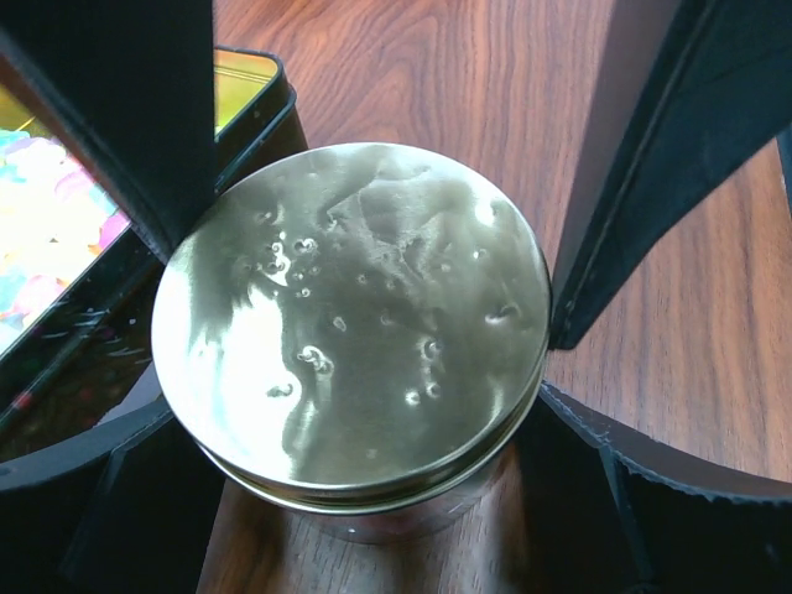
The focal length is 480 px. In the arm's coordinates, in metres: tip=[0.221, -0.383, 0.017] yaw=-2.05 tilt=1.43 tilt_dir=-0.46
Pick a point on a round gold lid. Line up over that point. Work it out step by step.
Round gold lid: pixel (353, 308)
Where the gripper would land: (377, 380)
Gap right in the image: about 0.006 m, after correcting for the viewing angle (in raw pixels, the point is left of the landing spot)
Gap up in the image: about -0.011 m, after correcting for the viewing angle (in raw pixels, the point is above the landing spot)
Image right, in the arm's axes = (cos(yaw), sin(yaw)) = (cos(-2.05), sin(-2.05)) = (-0.461, -0.887)
Image up, in the arm's axes = (-sin(yaw), cos(yaw)) = (0.887, -0.461)
Move = gap right * image right + gap up * image up = 0.006 * (-0.461, -0.887) + (-0.011) * (0.887, -0.461) = (-0.013, 0.000) m
Goal = tip + move = (0.221, -0.383) + (-0.013, 0.000) = (0.208, -0.383) m
Distance to move = sqrt((-0.013)^2 + 0.000^2) = 0.013 m
Lined up before moving (within 0.02 m)? 0.013 < 0.02, so yes
